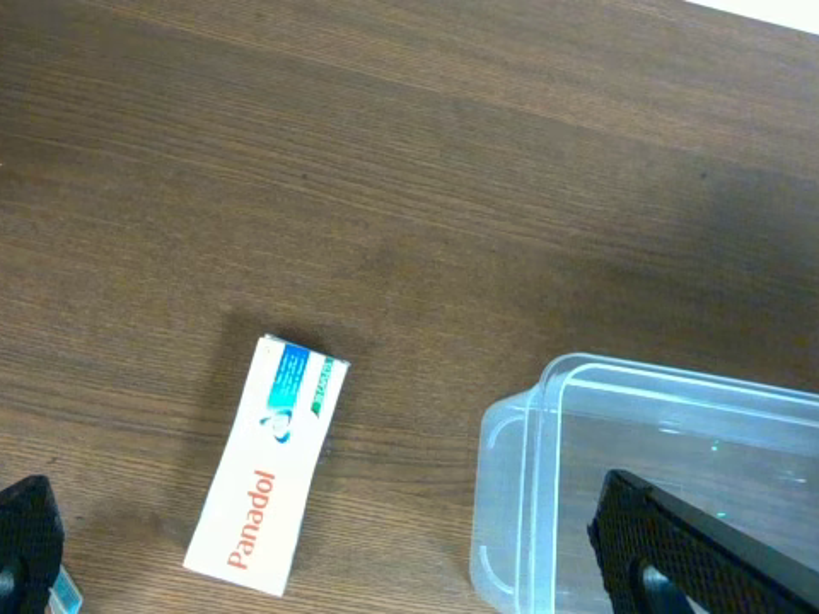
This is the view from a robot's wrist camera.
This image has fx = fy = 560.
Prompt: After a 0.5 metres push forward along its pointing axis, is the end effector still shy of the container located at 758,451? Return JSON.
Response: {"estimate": false}

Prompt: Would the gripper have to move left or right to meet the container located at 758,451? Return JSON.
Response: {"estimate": "right"}

